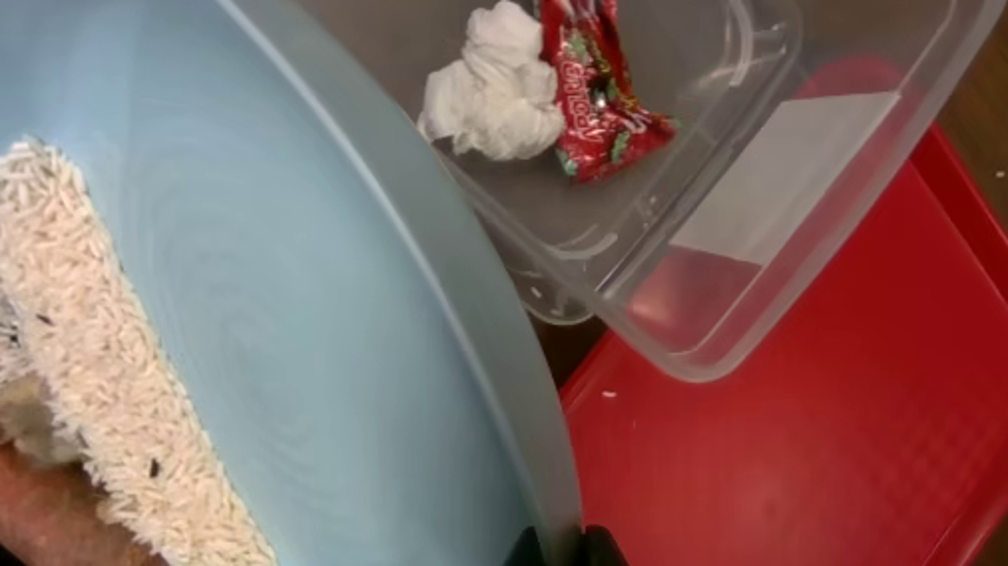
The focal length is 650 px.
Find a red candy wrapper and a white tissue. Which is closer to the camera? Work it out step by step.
Red candy wrapper: at (616, 130), depth ≈ 26.2 cm
White tissue: at (493, 108), depth ≈ 22.7 cm
Compare the depths: 22.7 < 26.2
Answer: white tissue
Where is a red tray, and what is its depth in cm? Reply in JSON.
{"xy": [801, 485], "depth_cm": 35.8}
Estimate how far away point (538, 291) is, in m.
0.281
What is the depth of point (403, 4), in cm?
24.3
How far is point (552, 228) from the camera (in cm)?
27.9
